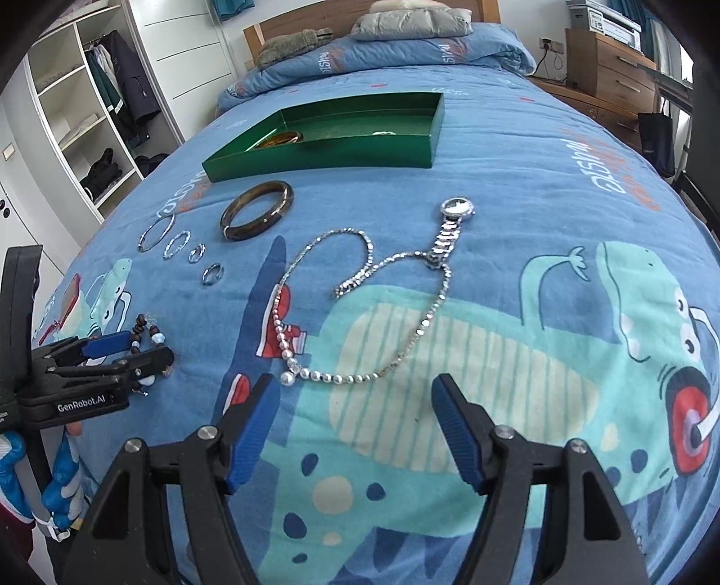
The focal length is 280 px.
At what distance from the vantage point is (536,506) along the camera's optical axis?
0.249 feet

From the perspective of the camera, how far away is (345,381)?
13.4 centimetres

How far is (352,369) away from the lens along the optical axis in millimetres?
138

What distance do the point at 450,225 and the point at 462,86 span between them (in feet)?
2.04

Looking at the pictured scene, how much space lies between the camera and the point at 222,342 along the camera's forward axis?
163 mm

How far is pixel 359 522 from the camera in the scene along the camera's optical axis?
0.307ft

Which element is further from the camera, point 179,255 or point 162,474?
point 179,255

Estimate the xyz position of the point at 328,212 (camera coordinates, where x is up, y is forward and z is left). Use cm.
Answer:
(7.3, 21.3, 2.2)

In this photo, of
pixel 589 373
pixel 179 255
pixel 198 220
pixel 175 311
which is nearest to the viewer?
pixel 589 373

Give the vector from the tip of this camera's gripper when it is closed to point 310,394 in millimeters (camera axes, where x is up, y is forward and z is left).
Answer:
(-10, 5, 24)

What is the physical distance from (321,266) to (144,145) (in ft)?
6.22

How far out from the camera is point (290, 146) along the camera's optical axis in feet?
0.83

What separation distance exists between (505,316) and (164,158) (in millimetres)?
1879

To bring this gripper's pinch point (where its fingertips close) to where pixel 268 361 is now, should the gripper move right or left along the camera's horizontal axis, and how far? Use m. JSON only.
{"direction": "left", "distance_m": 0.051}

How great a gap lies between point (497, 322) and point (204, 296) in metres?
0.20

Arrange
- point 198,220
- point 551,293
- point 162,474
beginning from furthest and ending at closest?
1. point 198,220
2. point 551,293
3. point 162,474

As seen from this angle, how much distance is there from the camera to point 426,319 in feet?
0.47

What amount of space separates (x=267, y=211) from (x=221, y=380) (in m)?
0.14

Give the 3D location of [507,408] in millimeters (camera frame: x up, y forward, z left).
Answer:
(-49, 107, -70)

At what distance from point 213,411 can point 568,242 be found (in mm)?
253

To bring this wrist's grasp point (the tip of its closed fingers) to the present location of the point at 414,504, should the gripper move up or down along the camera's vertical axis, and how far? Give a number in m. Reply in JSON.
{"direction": "down", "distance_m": 0.050}

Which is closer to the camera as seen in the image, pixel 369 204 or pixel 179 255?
pixel 369 204

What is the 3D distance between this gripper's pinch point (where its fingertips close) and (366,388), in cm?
0.7

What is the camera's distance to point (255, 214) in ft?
0.77

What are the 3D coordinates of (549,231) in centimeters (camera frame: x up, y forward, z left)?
(5.1, 15.6, -13.7)

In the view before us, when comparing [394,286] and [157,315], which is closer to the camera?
[394,286]

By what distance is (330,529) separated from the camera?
0.306ft
